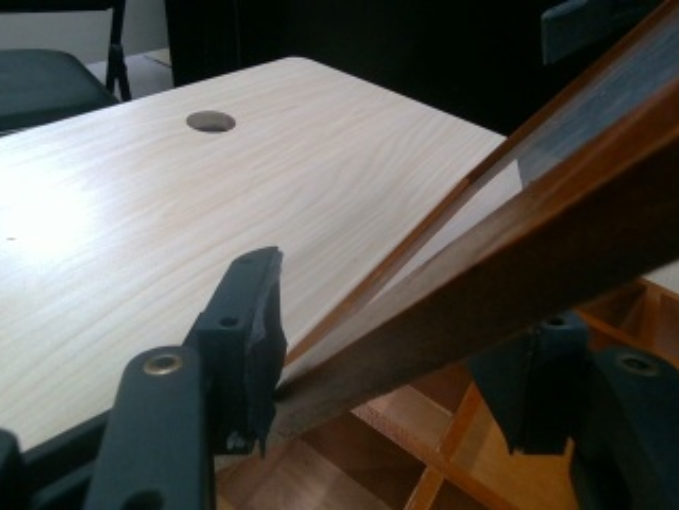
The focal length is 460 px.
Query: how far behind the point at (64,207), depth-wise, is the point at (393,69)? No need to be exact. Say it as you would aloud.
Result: seventy-eight centimetres
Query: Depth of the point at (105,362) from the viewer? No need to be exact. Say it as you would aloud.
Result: twenty-four centimetres
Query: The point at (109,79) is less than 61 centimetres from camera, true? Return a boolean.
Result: false
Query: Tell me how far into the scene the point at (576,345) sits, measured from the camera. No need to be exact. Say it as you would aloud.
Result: seven centimetres
